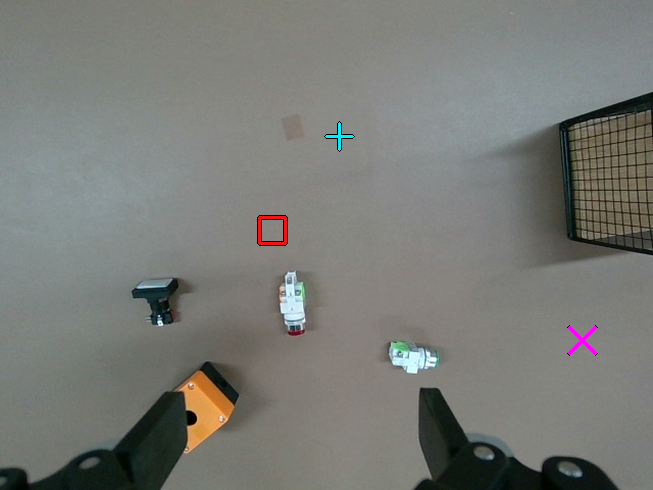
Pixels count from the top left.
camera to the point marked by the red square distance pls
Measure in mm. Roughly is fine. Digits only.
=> 538
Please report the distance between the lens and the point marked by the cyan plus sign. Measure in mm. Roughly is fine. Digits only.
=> 519
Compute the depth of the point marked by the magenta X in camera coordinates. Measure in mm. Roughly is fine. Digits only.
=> 561
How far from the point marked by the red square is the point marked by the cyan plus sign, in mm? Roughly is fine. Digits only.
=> 153
